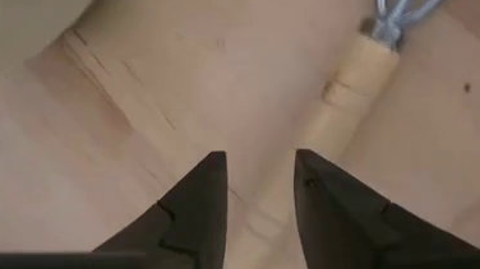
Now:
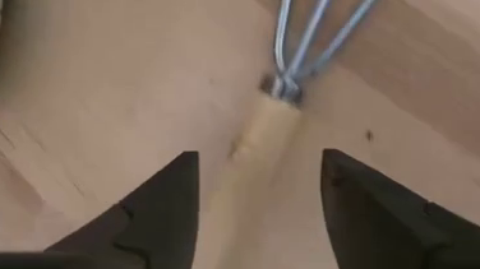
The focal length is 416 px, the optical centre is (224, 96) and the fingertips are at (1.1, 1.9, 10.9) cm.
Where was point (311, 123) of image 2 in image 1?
[410, 68]
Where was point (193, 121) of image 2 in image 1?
[288, 59]
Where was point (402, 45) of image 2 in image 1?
out of view
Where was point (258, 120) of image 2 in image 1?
[355, 62]
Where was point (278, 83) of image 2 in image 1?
[379, 26]
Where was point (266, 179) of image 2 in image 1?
[357, 119]
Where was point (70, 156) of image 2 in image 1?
[162, 87]
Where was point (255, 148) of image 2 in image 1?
[350, 89]
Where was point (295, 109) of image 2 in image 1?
[395, 52]
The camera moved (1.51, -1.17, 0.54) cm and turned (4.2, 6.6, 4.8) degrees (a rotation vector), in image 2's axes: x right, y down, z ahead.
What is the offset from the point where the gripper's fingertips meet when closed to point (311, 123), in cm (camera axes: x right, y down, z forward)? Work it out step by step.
In image 1: (410, 68)
Lens distortion: small
Without the rotation = (410, 68) rotated by (-4.2, -6.6, -4.8) degrees = (353, 86)
Disparity in x = 353 - 311 = 42 px
Pixels from centre = 353 - 224 = 129 px
Depth = (focal length × move right - pixels from centre × move ahead) / disparity = (416 × 1.51 - 129 × 0.54) / 42 = (628.16 - 69.66) / 42 = 558.5 / 42 = 13.3 cm
Right of the camera = (x - centre x) × depth / focal length = (311 - 224) × 13.3 / 416 = 2.8 cm
Down from the camera = (y - centre y) × depth / focal length = (123 - 96) × 13.3 / 416 = 0.9 cm
Offset = (right, down, depth) - fingertips = (2.8, 0.9, 13.3) - (1.1, 1.9, 10.9) = (1.7, -1.0, 2.4) cm
Between the fingers? no
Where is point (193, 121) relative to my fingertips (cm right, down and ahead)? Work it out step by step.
In image 1: (288, 59)
Lens distortion: small
Without the rotation = (288, 59) rotated by (-4.2, -6.6, -4.8) degrees = (237, 87)
Disparity in x = 237 - 193 = 44 px
Pixels from centre = 237 - 224 = 13 px
Depth = (focal length × move right - pixels from centre × move ahead) / disparity = (416 × 1.51 - 13 × 0.54) / 44 = (628.16 - 7.02) / 44 = 621.14 / 44 = 14.1 cm
Right of the camera = (x - centre x) × depth / focal length = (193 - 224) × 14.1 / 416 = -1.1 cm
Down from the camera = (y - centre y) × depth / focal length = (121 - 96) × 14.1 / 416 = 0.8 cm
Offset = (right, down, depth) - fingertips = (-1.1, 0.8, 14.1) - (1.1, 1.9, 10.9) = (-2.2, -1.1, 3.2) cm
Between the fingers? no
